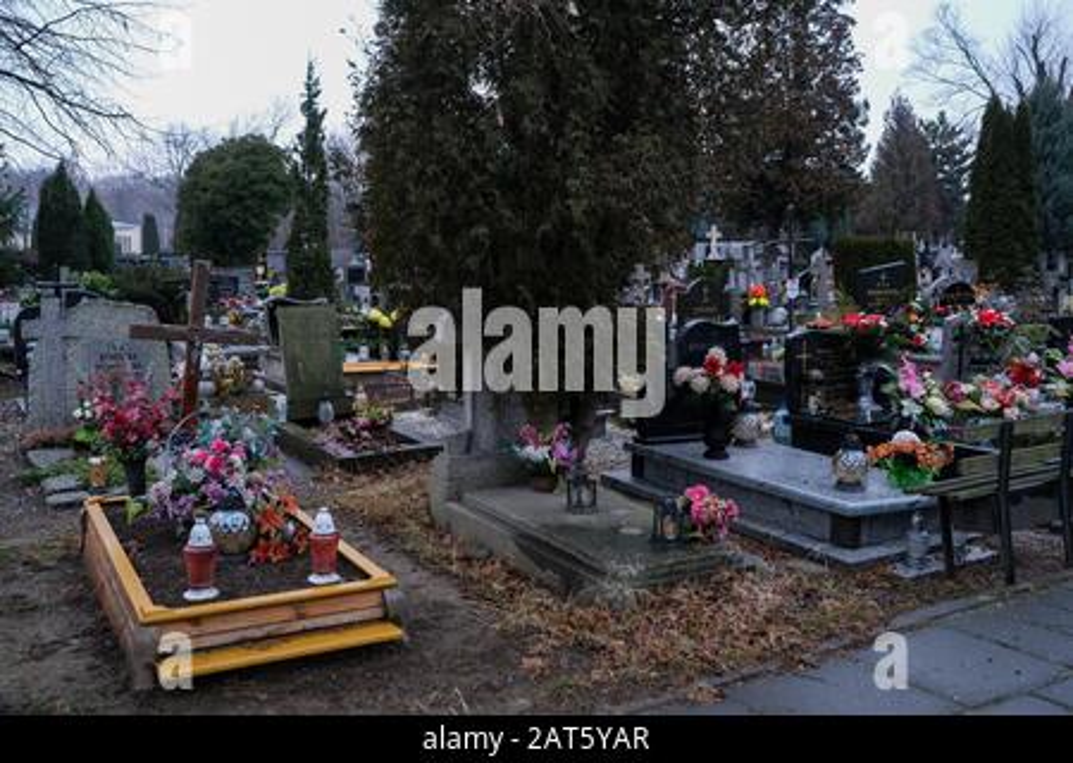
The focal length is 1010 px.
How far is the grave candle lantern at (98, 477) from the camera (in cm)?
847.7
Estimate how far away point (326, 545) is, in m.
4.941
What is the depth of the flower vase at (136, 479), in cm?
739.8
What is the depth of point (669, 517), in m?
5.770
